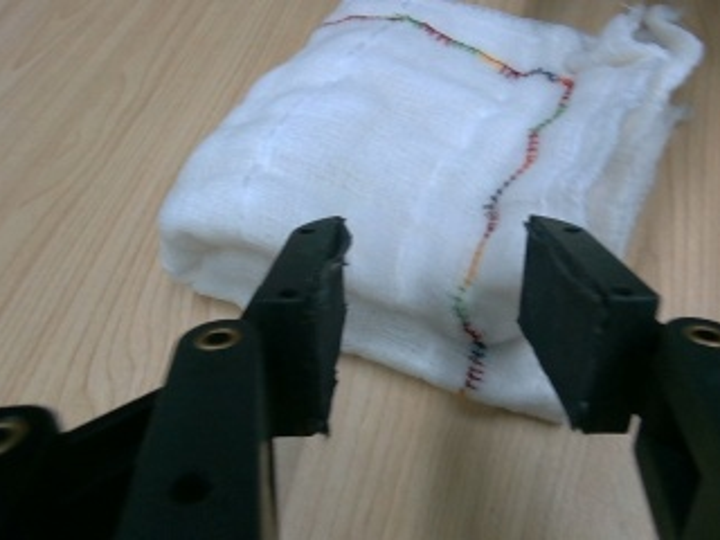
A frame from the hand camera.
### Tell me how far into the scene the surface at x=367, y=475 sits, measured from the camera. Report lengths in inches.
about 5.3 inches

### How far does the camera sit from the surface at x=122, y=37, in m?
about 0.254 metres

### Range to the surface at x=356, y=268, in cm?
about 13.4 centimetres

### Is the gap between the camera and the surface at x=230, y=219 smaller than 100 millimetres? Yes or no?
no

